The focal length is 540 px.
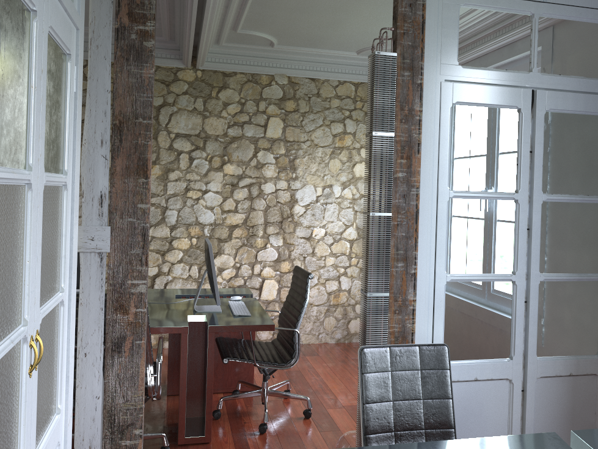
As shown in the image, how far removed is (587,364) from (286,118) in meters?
3.58

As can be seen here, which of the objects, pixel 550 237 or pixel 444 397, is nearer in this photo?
pixel 444 397

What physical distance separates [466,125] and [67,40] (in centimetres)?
192

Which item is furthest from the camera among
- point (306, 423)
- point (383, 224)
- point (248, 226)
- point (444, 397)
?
point (248, 226)

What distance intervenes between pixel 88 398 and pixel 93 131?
1222mm

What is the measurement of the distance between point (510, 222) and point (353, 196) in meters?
2.95

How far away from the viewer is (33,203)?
1.55 m

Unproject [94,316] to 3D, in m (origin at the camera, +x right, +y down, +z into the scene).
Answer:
(-0.94, 0.42, 2.52)

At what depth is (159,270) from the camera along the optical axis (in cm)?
537

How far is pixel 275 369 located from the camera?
3.66m

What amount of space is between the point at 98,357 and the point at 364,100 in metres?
4.07

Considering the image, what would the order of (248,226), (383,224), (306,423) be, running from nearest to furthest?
(383,224) < (306,423) < (248,226)

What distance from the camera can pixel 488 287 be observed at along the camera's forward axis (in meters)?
2.87

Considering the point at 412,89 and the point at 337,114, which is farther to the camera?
the point at 337,114

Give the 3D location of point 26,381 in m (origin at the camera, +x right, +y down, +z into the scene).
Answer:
(-0.77, 0.44, 1.56)

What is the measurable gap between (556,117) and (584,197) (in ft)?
1.53

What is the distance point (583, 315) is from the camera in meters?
3.01

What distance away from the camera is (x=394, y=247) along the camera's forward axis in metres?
2.71

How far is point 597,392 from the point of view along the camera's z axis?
306 cm

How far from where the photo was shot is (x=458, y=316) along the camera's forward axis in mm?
2837

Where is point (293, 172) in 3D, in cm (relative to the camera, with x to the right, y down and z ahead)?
(-6, -54, 559)

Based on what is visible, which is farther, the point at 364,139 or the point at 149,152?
the point at 364,139

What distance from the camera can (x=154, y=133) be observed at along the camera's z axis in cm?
527
